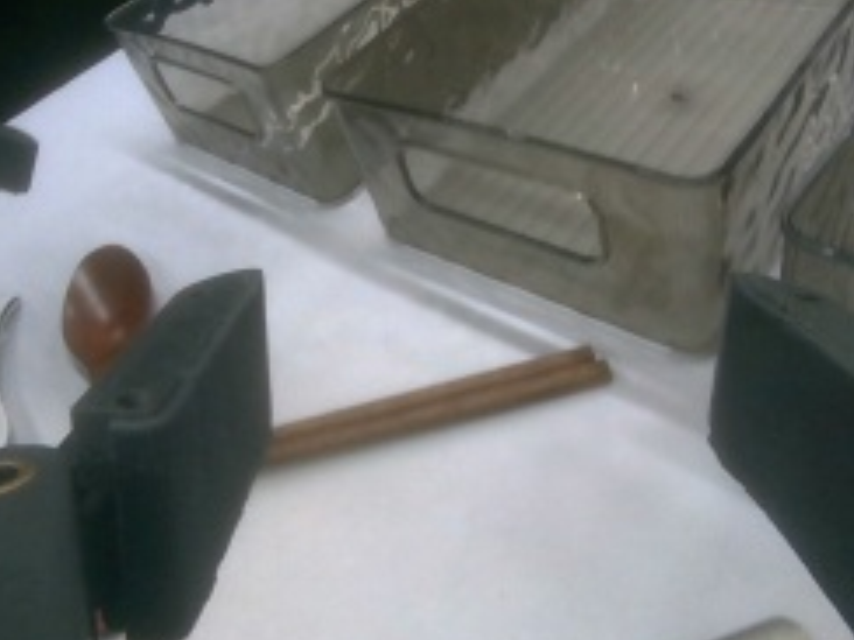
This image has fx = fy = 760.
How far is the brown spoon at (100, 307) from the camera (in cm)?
31.1
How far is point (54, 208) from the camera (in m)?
0.424
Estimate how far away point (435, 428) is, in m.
0.256
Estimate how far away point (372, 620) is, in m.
0.215
